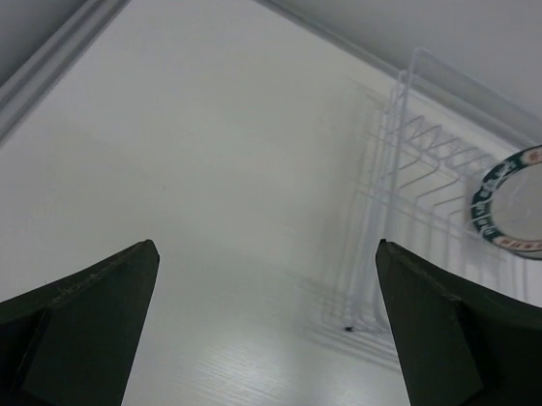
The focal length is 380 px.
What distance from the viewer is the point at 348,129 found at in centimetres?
56.8

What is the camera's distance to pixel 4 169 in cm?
38.5

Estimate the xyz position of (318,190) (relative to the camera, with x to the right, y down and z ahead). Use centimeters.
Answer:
(6.4, -1.6, 50.2)

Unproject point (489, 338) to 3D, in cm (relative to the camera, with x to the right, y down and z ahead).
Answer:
(4.2, 2.6, 7.1)

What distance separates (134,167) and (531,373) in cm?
42.5

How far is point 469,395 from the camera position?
3.10 inches

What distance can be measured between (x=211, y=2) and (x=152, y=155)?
0.957 feet

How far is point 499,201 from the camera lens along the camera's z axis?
1.827 feet

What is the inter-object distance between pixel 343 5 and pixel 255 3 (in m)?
0.162

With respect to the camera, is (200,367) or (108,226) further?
(108,226)

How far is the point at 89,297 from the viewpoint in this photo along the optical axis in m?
0.100

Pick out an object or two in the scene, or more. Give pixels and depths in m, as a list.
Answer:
- rack [385,213]: 0.524 m
- teal-rimmed plate [529,202]: 0.529 m

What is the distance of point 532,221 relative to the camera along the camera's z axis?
19.83 inches

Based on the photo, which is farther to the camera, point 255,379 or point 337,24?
point 337,24

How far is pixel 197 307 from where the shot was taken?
39.1 centimetres

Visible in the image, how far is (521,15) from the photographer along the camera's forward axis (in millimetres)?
589

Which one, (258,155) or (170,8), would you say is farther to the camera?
(170,8)

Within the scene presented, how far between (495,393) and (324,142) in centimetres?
48.8
